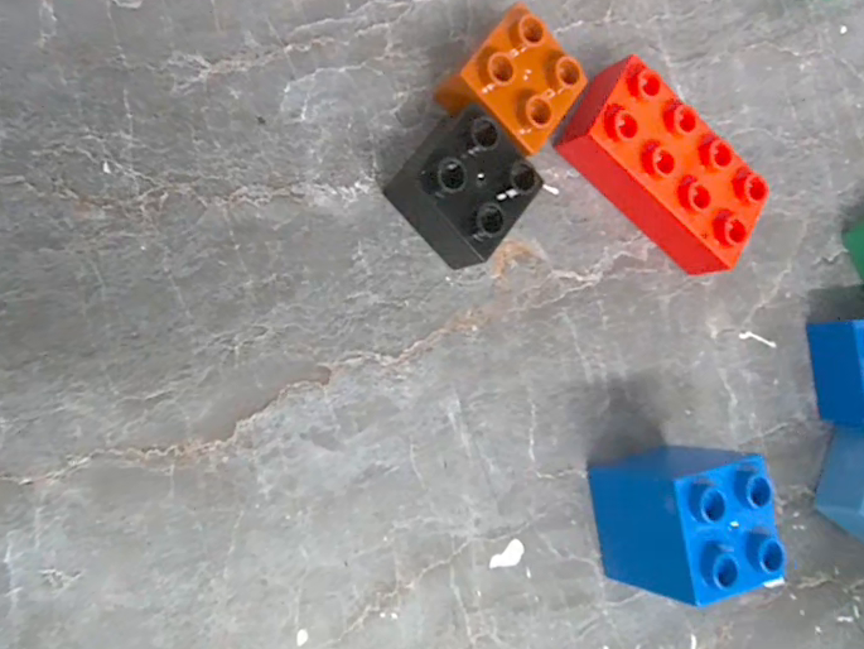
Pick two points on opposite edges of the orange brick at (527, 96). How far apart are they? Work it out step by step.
Physical size ≈ 3.1 cm
Edge pixels: (477, 50), (558, 124)
Size in the image = √((558 - 477)² + (124 - 50)²) = 110 px
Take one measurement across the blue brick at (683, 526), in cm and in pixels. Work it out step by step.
Physical size ≈ 4.9 cm
Edge pixels: (600, 542), (774, 509)
Size in the image = √((774 - 600)² + (542 - 509)²) = 177 px
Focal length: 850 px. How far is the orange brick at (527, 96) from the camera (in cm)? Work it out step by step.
Distance = focal length × physical size / size in the image = 850 × 3.1 / 110 = 24.0 cm
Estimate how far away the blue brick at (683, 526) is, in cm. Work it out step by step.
Distance = focal length × physical size / size in the image = 850 × 4.9 / 177 = 23.5 cm
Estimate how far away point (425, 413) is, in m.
0.24
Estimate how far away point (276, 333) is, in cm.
23.2
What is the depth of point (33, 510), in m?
0.20
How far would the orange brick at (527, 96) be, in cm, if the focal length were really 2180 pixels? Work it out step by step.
Distance = focal length × physical size / size in the image = 2180 × 3.1 / 110 = 61.4 cm
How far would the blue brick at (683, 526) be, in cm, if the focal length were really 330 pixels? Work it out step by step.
Distance = focal length × physical size / size in the image = 330 × 4.9 / 177 = 9.1 cm
